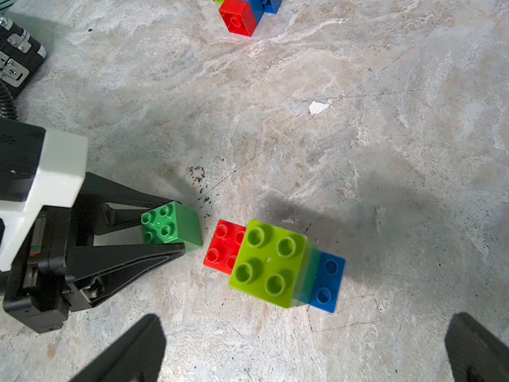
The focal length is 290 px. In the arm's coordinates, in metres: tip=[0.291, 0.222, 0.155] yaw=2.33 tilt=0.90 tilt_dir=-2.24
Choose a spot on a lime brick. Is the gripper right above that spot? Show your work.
Lime brick: at (270, 262)
Where the gripper would land: (332, 315)
Offset right in the picture ≈ -0.021 m
Offset up in the picture ≈ 0.024 m
Picture right, in the arm's axes = (cos(yaw), sin(yaw)) = (cos(2.33), sin(2.33)) = (-0.688, 0.725)
Picture up, in the arm's axes = (-sin(yaw), cos(yaw)) = (-0.725, -0.688)
Move = offset right × picture right + offset up × picture up = -0.021 × (-0.688, 0.725) + 0.024 × (-0.725, -0.688) = (-0.003, -0.032) m
Goal = tip + move = (0.291, 0.222) + (-0.003, -0.032) = (0.288, 0.190) m
Length of the move = √((-0.003)² + (-0.032)²) = 0.032 m
Lined up (within 0.02 m)? 0.032 ≥ 0.02, so no
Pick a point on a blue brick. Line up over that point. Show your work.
Blue brick: at (327, 281)
Where the gripper would land: (332, 315)
Offset right in the picture ≈ 0.002 m
Offset up in the picture ≈ 0.021 m
Picture right, in the arm's axes = (cos(yaw), sin(yaw)) = (cos(2.33), sin(2.33)) = (-0.688, 0.725)
Picture up, in the arm's axes = (-sin(yaw), cos(yaw)) = (-0.725, -0.688)
Move = offset right × picture right + offset up × picture up = 0.002 × (-0.688, 0.725) + 0.021 × (-0.725, -0.688) = (-0.017, -0.013) m
Goal = tip + move = (0.291, 0.222) + (-0.017, -0.013) = (0.274, 0.209) m
Length of the move = √((-0.017)² + (-0.013)²) = 0.021 m
Lined up before the move (within 0.02 m)? 0.021 ≥ 0.02, so no
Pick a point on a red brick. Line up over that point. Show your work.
Red brick: at (224, 245)
Where the gripper would land: (332, 315)
Offset right in the picture ≈ -0.071 m
Offset up in the picture ≈ 0.043 m
Picture right, in the arm's axes = (cos(yaw), sin(yaw)) = (cos(2.33), sin(2.33)) = (-0.688, 0.725)
Picture up, in the arm's axes = (-sin(yaw), cos(yaw)) = (-0.725, -0.688)
Move = offset right × picture right + offset up × picture up = -0.071 × (-0.688, 0.725) + 0.043 × (-0.725, -0.688) = (0.018, -0.081) m
Goal = tip + move = (0.291, 0.222) + (0.018, -0.081) = (0.309, 0.141) m
Length of the move = √(0.018² + (-0.081)²) = 0.083 m
Lined up before the move (within 0.02 m)? 0.083 ≥ 0.02, so no
